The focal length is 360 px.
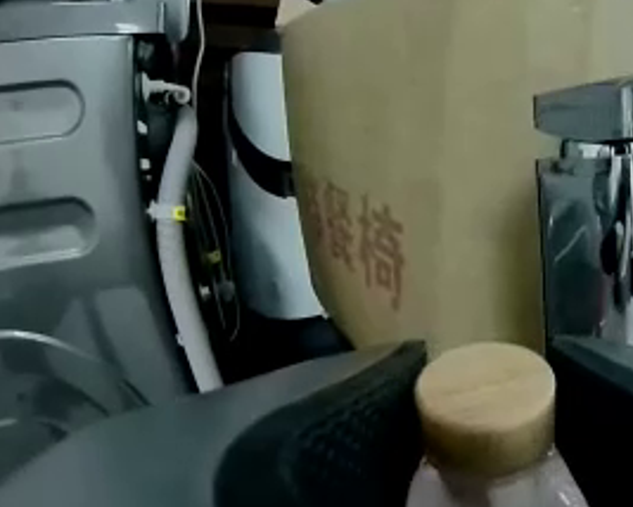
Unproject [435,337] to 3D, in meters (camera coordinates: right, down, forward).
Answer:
(0.086, 0.068, 0.271)

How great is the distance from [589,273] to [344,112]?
27.4 centimetres

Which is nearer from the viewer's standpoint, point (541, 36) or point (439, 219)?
point (541, 36)

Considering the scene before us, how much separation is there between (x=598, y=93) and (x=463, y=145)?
0.380ft

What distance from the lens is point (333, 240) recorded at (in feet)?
1.370

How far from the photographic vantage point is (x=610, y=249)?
0.320 ft

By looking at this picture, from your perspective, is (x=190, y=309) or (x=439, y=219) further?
(x=190, y=309)

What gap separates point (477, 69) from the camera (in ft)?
0.582

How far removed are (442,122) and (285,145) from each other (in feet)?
2.633

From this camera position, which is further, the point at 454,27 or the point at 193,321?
the point at 193,321

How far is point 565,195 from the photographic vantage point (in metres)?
0.107

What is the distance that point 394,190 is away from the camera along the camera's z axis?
0.276m

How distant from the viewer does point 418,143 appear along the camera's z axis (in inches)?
9.35

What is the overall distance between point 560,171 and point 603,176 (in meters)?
0.018

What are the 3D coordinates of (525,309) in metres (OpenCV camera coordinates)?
(0.127, 0.041, 0.204)

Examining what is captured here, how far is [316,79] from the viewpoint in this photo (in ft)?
1.244

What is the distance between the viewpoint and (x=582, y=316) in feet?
0.387

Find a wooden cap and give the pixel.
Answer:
[487,408]
